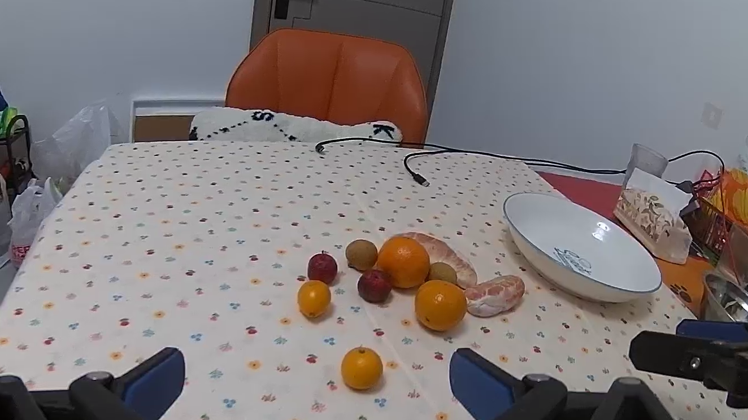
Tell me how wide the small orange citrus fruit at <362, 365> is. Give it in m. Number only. 0.025
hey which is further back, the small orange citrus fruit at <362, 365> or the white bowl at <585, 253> white bowl
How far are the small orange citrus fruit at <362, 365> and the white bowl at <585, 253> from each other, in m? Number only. 0.358
